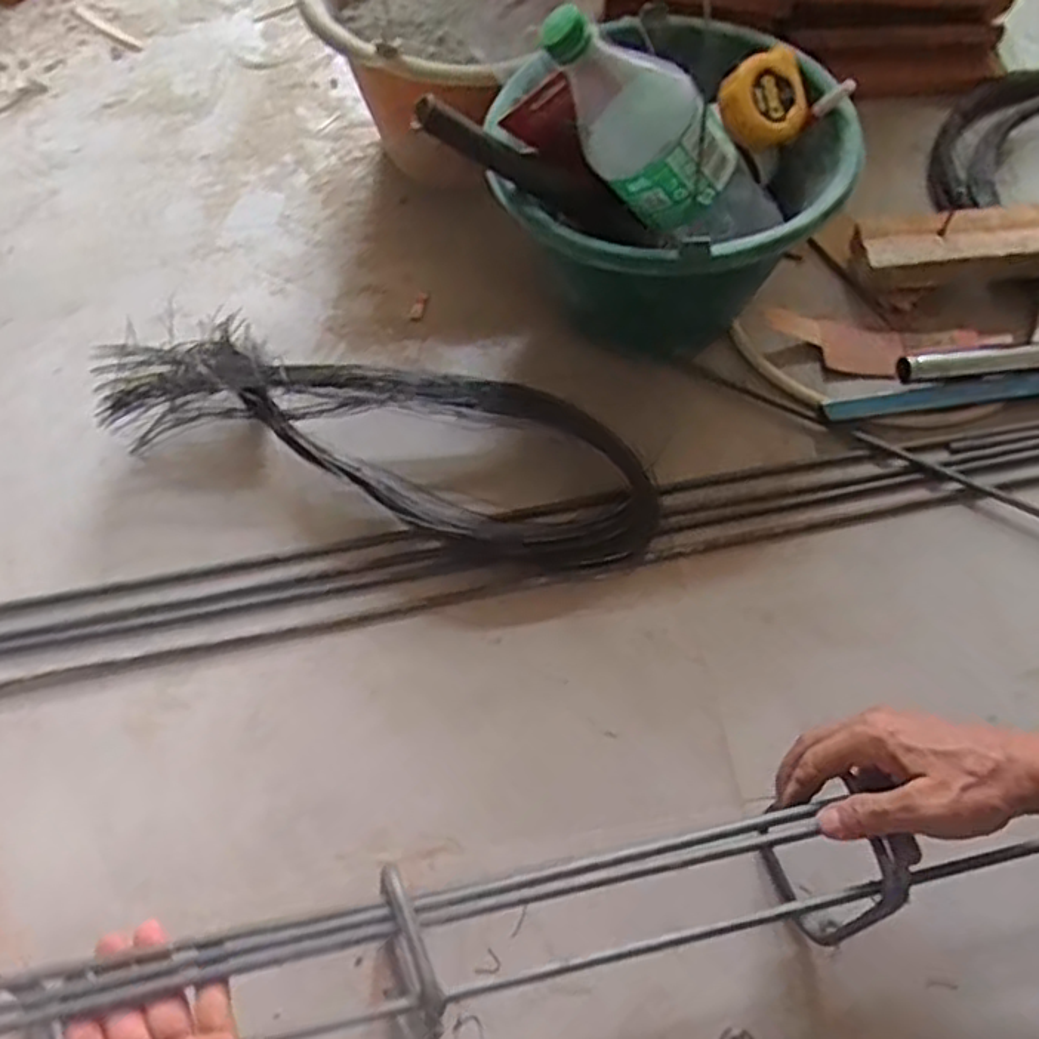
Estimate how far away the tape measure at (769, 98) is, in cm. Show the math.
Edge pixels: (748, 56), (779, 146)
Real size ≈ 7.5 cm
Apparent size = √((779 - 748)² + (146 - 56)²) = 95 px
Focal length ≈ 860 px
Depth = focal length × real size / apparent size = 860 × 7.5 / 95 = 67.9 cm
